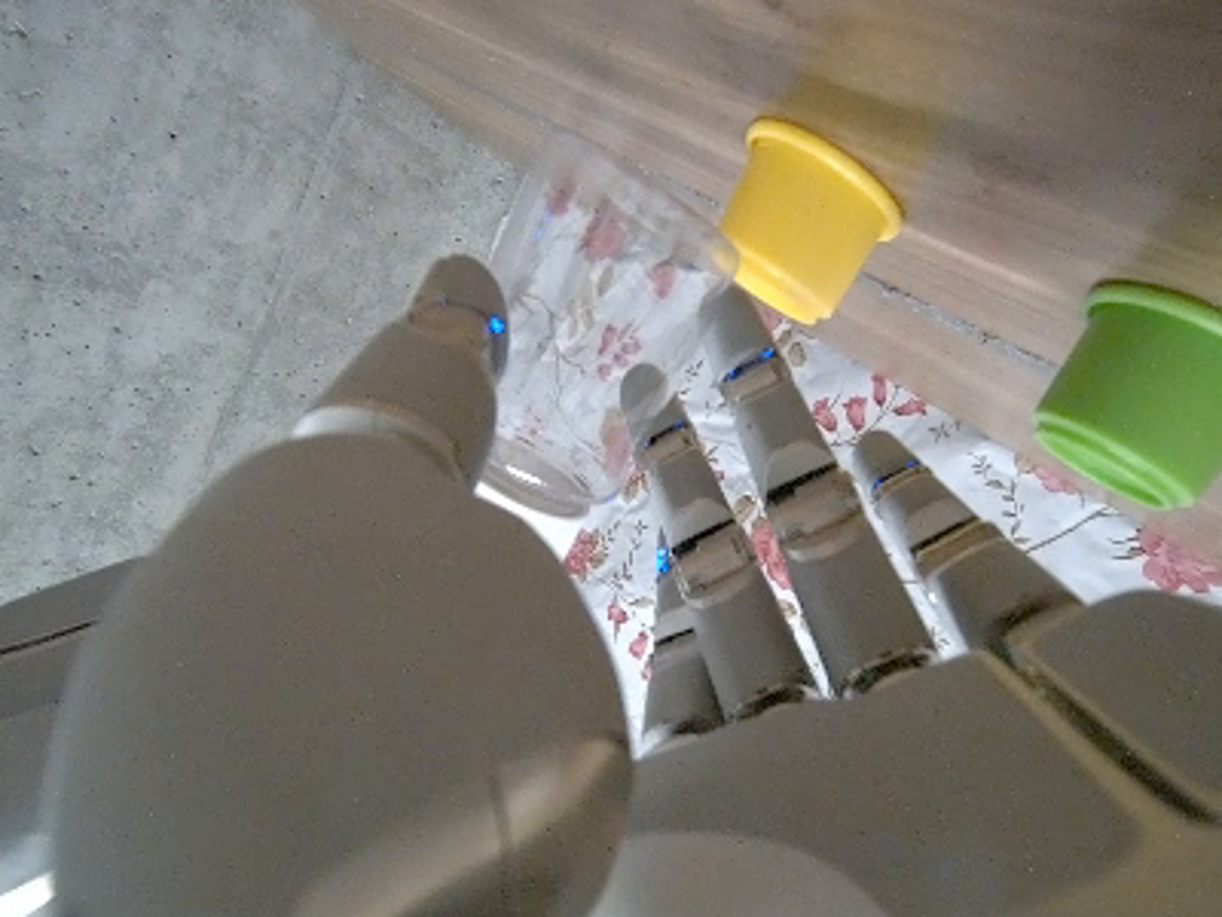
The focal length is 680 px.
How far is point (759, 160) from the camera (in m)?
0.200
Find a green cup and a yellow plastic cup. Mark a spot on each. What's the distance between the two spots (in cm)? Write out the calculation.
Green cup: pixel (1174, 377), depth: about 14.6 cm
Yellow plastic cup: pixel (814, 209), depth: about 19.1 cm
Offset in the image plane: about 8.6 cm
Depth offset = 19.1 - 14.6 = 4.5 cm
Total distance = sqrt(offset in the image plane^2 + depth offset^2) = sqrt(8.6^2 + 4.5^2) = 9.7 cm
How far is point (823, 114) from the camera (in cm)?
17.0
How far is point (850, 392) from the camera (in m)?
0.559
